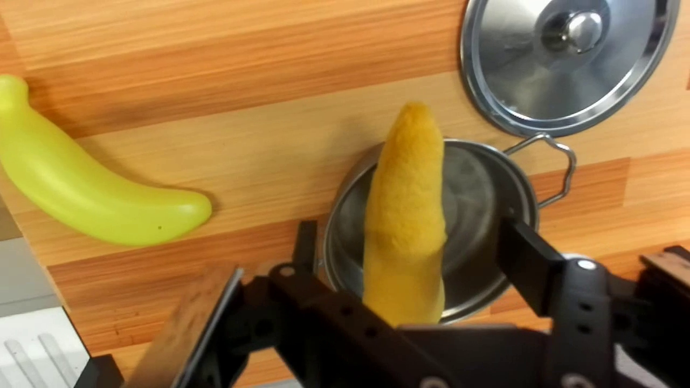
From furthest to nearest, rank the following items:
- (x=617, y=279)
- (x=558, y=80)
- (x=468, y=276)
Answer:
1. (x=468, y=276)
2. (x=558, y=80)
3. (x=617, y=279)

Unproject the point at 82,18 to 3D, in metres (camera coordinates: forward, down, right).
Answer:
(0.158, -0.070, -0.105)

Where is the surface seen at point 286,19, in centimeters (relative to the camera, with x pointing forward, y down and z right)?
(16.4, -7.3, -2.4)

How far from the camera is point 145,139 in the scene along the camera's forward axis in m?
0.179

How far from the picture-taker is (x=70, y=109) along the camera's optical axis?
6.73 inches

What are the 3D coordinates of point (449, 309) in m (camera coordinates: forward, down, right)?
(0.206, 0.059, 0.054)

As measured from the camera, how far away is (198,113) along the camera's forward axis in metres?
0.177

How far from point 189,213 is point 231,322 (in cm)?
8.4

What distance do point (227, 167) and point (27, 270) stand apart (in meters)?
0.140

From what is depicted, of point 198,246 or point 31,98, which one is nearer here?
point 31,98

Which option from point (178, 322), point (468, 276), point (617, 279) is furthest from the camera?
point (468, 276)

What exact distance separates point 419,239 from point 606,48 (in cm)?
12.7

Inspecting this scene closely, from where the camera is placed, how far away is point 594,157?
0.672 feet

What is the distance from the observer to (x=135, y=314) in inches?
8.64

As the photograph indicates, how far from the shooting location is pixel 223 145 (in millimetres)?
184

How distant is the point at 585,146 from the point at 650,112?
0.113ft

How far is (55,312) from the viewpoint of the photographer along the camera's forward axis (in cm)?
21.4

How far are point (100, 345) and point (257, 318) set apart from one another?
0.169 meters

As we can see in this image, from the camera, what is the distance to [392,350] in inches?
3.05

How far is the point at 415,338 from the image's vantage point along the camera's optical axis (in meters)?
0.088

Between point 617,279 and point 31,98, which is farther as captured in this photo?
point 31,98

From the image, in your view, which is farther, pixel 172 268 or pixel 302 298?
pixel 172 268

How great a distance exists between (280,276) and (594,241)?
0.643 feet
